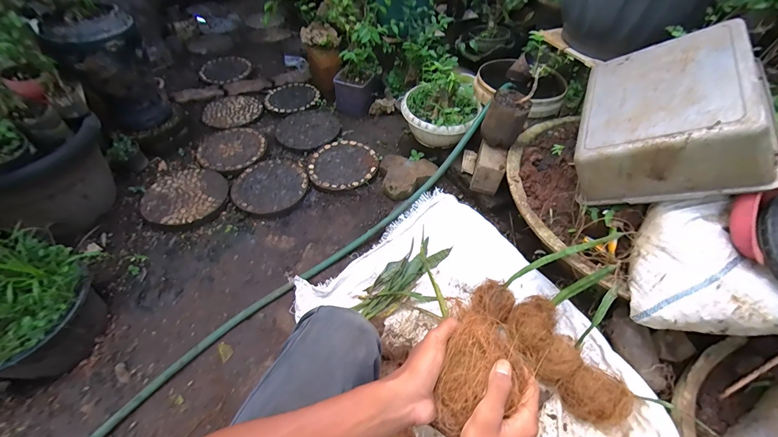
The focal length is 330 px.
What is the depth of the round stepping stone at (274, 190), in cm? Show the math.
Endpoints: (230, 187), (308, 187)
Actual size ≈ 26.5 cm
Size in pixels = 308 − 230 = 78 px
Distance = focal length × actual size / size in pixels = 330 × 26.5 / 78 = 112.1 cm
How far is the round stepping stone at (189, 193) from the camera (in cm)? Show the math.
Endpoints: (141, 214), (227, 181)
Actual size ≈ 30.0 cm
Size in pixels = √((227 − 141)² + (214 − 181)²) = 92 px
Distance = focal length × actual size / size in pixels = 330 × 30.0 / 92 = 107.6 cm
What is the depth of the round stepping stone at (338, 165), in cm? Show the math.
Endpoints: (306, 166), (378, 166)
Actual size ≈ 26.1 cm
Size in pixels = 378 − 306 = 72 px
Distance = focal length × actual size / size in pixels = 330 × 26.1 / 72 = 119.6 cm
